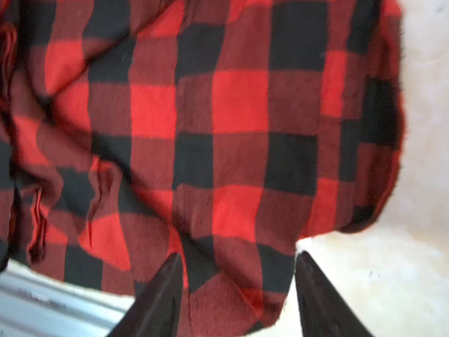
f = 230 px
**how far sideways is the cloth at x=230, y=283 from the tool tip**
3 millimeters to the left

**Quick check: fingertips to the cloth at x=230, y=283, along the approach axis, how far?**
41 millimeters

**To aim at the cloth at x=230, y=283, must I shift up or down in what my camera sees?**
down

